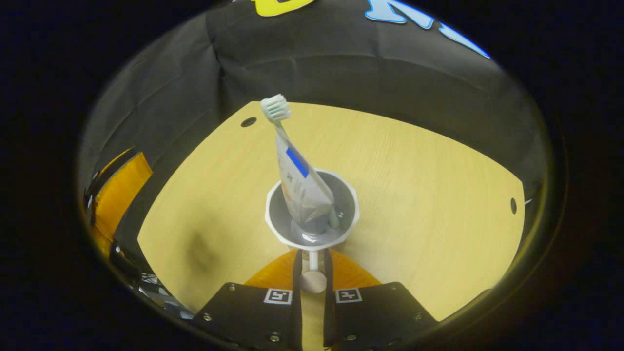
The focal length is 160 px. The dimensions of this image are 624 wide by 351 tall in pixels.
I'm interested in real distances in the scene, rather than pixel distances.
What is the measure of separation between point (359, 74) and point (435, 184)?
1.294 feet

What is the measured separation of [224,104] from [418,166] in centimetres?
106.1

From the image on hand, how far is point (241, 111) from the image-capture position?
0.48 m

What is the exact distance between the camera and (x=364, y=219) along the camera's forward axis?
8.51 inches

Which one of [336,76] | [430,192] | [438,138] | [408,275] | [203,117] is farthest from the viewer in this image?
[203,117]

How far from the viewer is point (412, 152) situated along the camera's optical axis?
26.8 cm

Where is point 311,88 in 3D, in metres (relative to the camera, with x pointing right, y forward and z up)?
(0.016, 0.472, 0.416)

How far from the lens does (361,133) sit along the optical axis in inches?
12.50

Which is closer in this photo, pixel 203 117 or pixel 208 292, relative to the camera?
pixel 208 292

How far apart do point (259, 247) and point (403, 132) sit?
0.40 meters

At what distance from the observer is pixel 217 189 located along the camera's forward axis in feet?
0.95

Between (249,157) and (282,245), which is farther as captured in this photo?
(249,157)

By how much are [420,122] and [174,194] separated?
715mm

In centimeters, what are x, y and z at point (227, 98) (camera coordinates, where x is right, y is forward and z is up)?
(-48.9, 73.8, 64.2)

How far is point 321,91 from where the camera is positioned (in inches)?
18.16

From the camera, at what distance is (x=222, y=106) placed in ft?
2.58

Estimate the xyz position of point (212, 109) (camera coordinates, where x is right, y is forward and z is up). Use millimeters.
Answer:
(-626, 797, 610)

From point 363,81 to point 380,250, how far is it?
48.4 centimetres

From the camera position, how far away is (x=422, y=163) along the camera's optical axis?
0.817ft

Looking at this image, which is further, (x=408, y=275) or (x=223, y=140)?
(x=223, y=140)

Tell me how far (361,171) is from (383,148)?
0.09 metres

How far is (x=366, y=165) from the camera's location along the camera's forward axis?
26.8 cm

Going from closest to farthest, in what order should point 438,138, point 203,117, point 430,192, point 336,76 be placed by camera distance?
point 430,192, point 438,138, point 336,76, point 203,117
